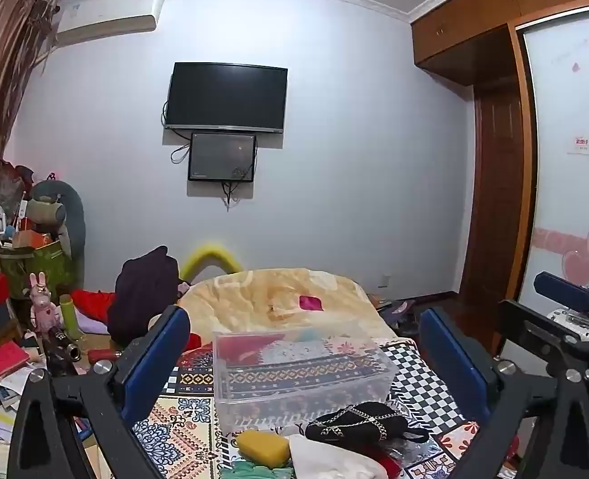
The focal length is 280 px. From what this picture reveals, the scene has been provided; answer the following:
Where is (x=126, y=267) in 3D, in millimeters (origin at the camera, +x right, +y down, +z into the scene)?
(-730, 126, 1042)

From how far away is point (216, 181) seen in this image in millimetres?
1636

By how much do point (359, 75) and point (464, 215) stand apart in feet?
5.044

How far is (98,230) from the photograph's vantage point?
4.874 ft

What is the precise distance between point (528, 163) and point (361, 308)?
112.5cm

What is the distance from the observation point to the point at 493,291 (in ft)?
6.087

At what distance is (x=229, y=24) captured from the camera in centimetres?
141.4

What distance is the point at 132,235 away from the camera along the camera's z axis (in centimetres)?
155.9

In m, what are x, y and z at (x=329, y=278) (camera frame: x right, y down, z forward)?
(0.143, 0.161, 1.120)

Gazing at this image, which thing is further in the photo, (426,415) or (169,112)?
(169,112)

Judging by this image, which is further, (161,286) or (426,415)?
(161,286)

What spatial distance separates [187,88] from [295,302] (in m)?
1.374

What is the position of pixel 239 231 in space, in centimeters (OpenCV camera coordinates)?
(-34.8, -5.2, 173.4)

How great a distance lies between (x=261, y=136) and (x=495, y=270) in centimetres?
208.9

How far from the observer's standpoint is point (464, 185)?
2.136 metres

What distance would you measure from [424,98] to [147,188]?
2172mm

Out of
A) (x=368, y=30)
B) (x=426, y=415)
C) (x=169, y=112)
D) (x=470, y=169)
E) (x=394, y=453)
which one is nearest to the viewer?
(x=394, y=453)

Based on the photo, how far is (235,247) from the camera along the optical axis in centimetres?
175.1

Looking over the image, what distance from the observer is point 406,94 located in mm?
1825

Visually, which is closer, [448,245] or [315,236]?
[315,236]

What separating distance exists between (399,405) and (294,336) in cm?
21.8

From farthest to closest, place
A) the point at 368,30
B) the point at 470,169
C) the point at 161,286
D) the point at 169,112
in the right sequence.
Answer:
the point at 470,169, the point at 368,30, the point at 169,112, the point at 161,286

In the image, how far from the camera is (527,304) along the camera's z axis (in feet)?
3.443
